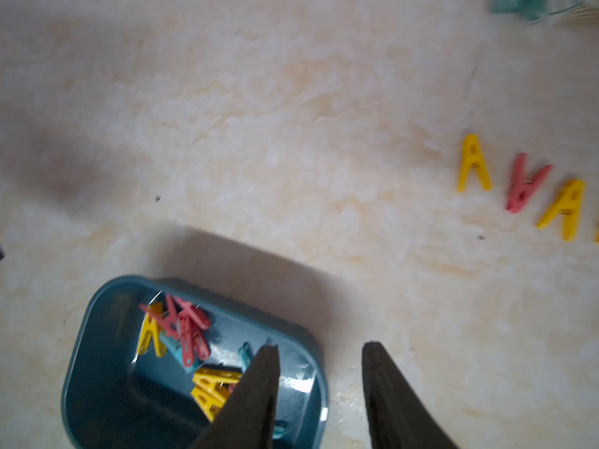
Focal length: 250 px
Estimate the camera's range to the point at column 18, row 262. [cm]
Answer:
Somewhere near 36.3 centimeters.
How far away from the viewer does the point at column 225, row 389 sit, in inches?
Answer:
Depth: 11.3 inches.
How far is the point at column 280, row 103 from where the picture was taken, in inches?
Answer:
It's 11.8 inches away.
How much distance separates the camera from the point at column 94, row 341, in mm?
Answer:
Estimated at 275 millimeters.
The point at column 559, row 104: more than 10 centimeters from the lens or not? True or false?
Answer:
True
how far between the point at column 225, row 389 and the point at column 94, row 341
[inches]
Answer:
Somewhere around 5.6 inches.
